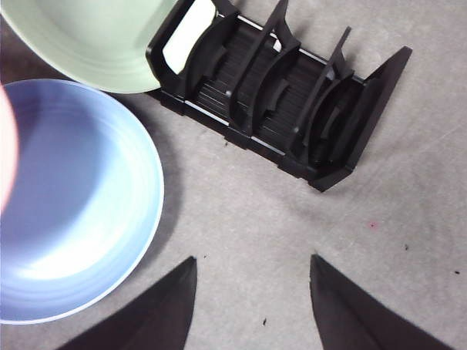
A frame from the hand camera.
> Which image direction, left or right, takes a centred tool toward the green plate near (x=95, y=40)?
left
> Which way should the camera pan to push the blue plate near (x=81, y=215) out of the frame as quickly as possible: right or left?
right
